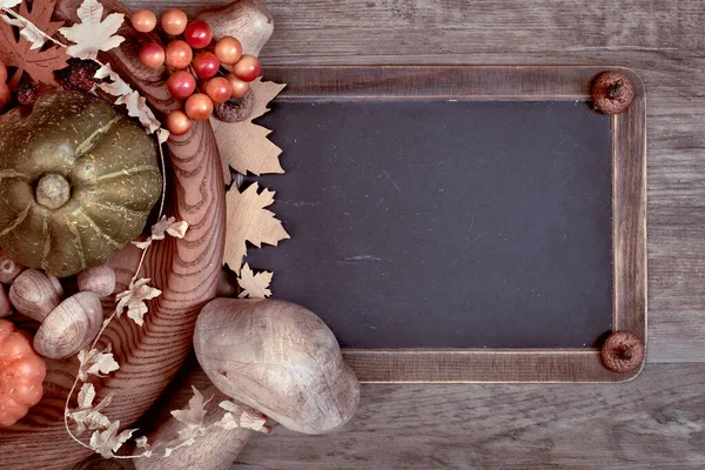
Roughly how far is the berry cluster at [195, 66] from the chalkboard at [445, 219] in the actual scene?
Estimated: 5.7 inches.

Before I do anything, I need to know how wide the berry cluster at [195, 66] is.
Looks like 2.2 inches.

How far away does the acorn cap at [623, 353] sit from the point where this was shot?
That's 21.7 inches.

